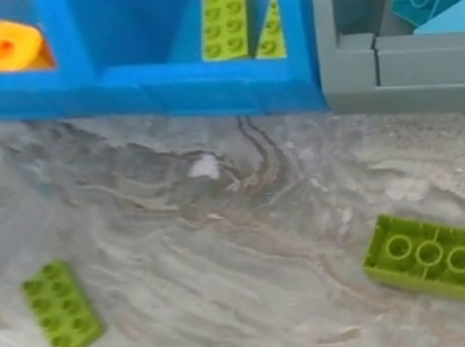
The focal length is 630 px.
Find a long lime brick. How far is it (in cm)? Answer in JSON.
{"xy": [433, 259], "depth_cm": 32.4}
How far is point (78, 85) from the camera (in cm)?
38.7
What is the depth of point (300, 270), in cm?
35.7
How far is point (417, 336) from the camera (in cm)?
32.3
